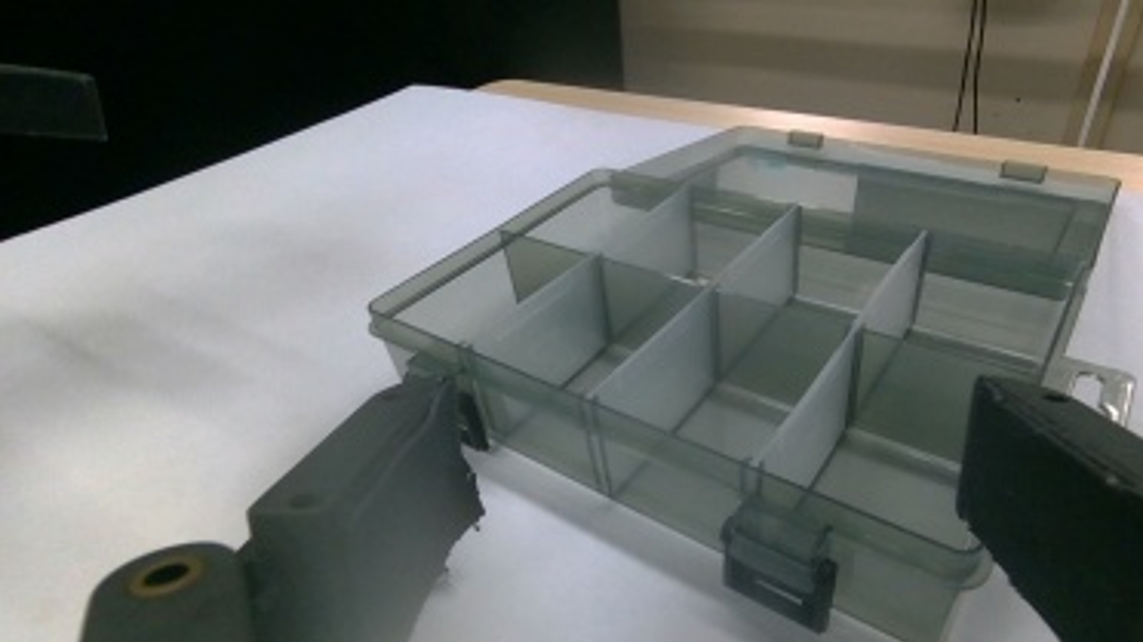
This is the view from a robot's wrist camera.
What's the grasp width for the black latch at x=778, y=569 in metres? Roughly is fine. Tell me briefly.
Around 0.03 m across.
